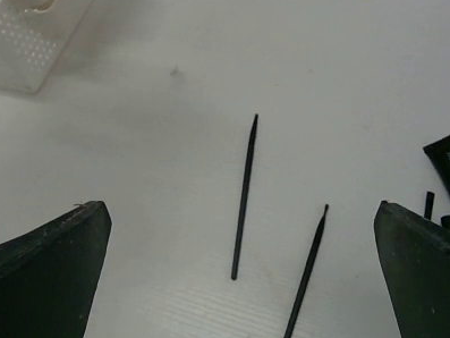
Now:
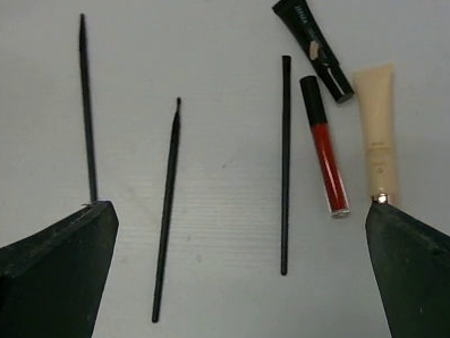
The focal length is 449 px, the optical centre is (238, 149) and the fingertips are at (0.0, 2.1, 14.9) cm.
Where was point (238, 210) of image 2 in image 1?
[363, 319]
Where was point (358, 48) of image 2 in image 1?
out of view
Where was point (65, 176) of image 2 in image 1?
[212, 245]
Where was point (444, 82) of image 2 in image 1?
out of view
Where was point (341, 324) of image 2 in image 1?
out of view
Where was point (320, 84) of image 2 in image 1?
out of view
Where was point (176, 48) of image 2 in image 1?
[331, 162]
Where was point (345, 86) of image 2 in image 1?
out of view
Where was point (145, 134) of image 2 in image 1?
[291, 229]
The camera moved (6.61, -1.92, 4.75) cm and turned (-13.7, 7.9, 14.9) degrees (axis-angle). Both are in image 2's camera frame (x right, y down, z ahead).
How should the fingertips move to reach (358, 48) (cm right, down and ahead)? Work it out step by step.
In image 1: out of view, so can't triangulate
Depth ~ 34.2 cm
Right of the camera = (x - centre x) * depth / focal length = (358 - 238) * 34.2 / 449 = 9.1 cm
Down from the camera = (y - centre y) * depth / focal length = (48 - 149) * 34.2 / 449 = -7.7 cm
From the fingertips = (right, down, depth) - fingertips = (9.1, -7.7, 34.2) - (0.0, 2.1, 14.9) = (9.1, -9.8, 19.3) cm
Would closing now pinch that exact spot? no
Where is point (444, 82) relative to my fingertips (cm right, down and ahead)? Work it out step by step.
In image 1: out of view, so can't triangulate
Depth ~ 33.0 cm
Right of the camera ~ 15.3 cm
Down from the camera ~ -5.0 cm
From the fingertips = (right, down, depth) - fingertips = (15.3, -5.0, 33.0) - (0.0, 2.1, 14.9) = (15.3, -7.1, 18.1) cm
Would closing now pinch that exact spot? no
